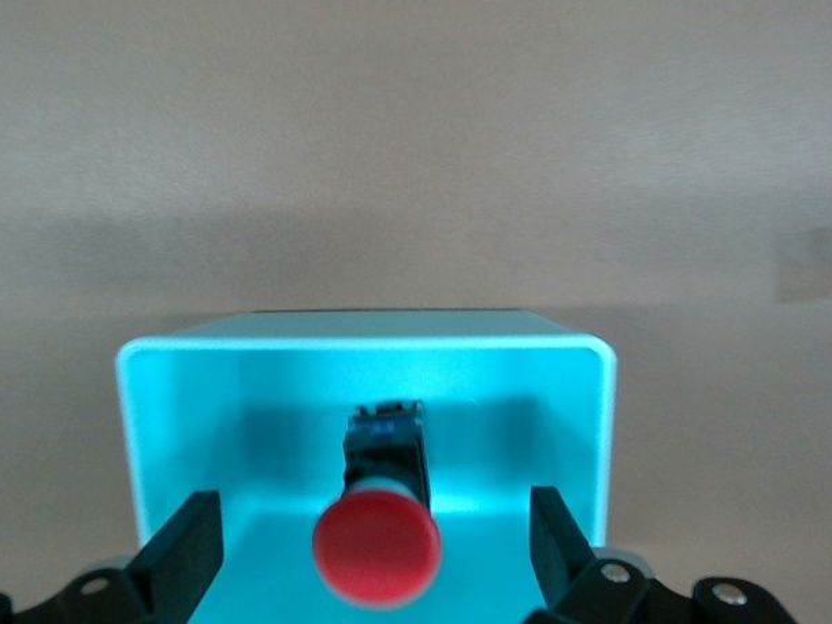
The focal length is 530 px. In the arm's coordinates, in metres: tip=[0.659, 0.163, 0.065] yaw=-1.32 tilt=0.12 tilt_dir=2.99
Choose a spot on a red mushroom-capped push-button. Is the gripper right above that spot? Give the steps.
Red mushroom-capped push-button: at (377, 549)
Going straight down, the gripper lands at: (378, 502)
Gap right in the picture ≈ 0.000 m
Gap up in the picture ≈ -0.007 m
Picture right, in the arm's axes = (cos(yaw), sin(yaw)) = (cos(-1.32), sin(-1.32)) = (0.248, -0.969)
Picture up, in the arm's axes = (-sin(yaw), cos(yaw)) = (0.969, 0.248)
Move = gap right × picture right + gap up × picture up = 0.000 × (0.248, -0.969) + (-0.007) × (0.969, 0.248) = (-0.007, -0.002) m
Target = tip + move = (0.659, 0.163) + (-0.007, -0.002) = (0.652, 0.161) m
Distance to move = √((-0.007)² + (-0.002)²) = 0.007 m
Lined up (within 0.02 m)? 0.007 < 0.02, so yes
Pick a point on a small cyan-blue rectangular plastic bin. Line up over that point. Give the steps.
Small cyan-blue rectangular plastic bin: at (587, 379)
Going straight down, the gripper lands at: (378, 502)
Gap right in the picture ≈ 0.065 m
Gap up in the picture ≈ 0.036 m
Picture right, in the arm's axes = (cos(yaw), sin(yaw)) = (cos(-1.32), sin(-1.32)) = (0.248, -0.969)
Picture up, in the arm's axes = (-sin(yaw), cos(yaw)) = (0.969, 0.248)
Move = gap right × picture right + gap up × picture up = 0.065 × (0.248, -0.969) + 0.036 × (0.969, 0.248) = (0.051, -0.054) m
Target = tip + move = (0.659, 0.163) + (0.051, -0.054) = (0.710, 0.109) m
Distance to move = √(0.051² + (-0.054)²) = 0.074 m
Lined up already (within 0.02 m)? 0.074 ≥ 0.02, so no
